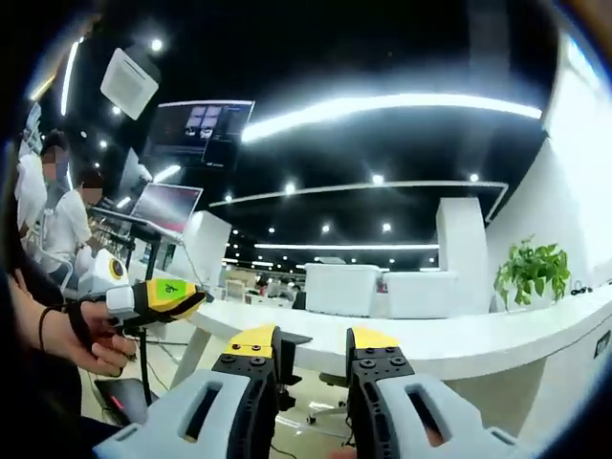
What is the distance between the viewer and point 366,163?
9.661ft

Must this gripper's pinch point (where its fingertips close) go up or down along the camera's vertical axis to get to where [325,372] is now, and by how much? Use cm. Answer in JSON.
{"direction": "down", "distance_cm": 8.6}

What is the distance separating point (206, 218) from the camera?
4.207 metres

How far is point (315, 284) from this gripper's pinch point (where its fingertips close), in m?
1.004

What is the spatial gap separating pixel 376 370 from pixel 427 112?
266.1 cm

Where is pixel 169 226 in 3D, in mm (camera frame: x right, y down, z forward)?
(-585, -16, 659)

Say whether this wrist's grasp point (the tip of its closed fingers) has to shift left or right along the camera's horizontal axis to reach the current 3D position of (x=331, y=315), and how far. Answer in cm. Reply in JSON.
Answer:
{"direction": "right", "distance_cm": 7.2}

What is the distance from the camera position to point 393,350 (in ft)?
0.239

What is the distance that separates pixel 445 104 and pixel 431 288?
5.596ft

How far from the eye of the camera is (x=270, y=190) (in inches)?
154.70

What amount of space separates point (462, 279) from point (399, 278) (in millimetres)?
2138

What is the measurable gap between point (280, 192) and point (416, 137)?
8.494 feet

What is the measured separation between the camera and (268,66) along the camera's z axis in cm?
168.1

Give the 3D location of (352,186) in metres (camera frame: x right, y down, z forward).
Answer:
(0.610, -0.717, 3.269)

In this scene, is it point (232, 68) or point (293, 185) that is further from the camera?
point (293, 185)

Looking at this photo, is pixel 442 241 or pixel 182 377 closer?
pixel 182 377

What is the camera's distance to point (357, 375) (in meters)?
0.060

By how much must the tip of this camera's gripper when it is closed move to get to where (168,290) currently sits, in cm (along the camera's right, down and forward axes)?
(-14.1, -0.2, 1.1)

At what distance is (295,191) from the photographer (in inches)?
144.50

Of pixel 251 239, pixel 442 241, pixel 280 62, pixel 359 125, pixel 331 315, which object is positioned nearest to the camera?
pixel 331 315

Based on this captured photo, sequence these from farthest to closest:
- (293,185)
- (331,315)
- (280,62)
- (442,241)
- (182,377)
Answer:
1. (293,185)
2. (442,241)
3. (280,62)
4. (331,315)
5. (182,377)

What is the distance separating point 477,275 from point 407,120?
7.621 ft

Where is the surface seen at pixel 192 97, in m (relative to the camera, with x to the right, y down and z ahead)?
(-1.718, -1.863, 1.979)

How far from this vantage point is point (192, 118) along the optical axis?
28.70 inches

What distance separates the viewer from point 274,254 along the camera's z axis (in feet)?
18.294

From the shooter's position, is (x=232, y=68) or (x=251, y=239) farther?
(x=251, y=239)

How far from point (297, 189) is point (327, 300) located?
286.1cm
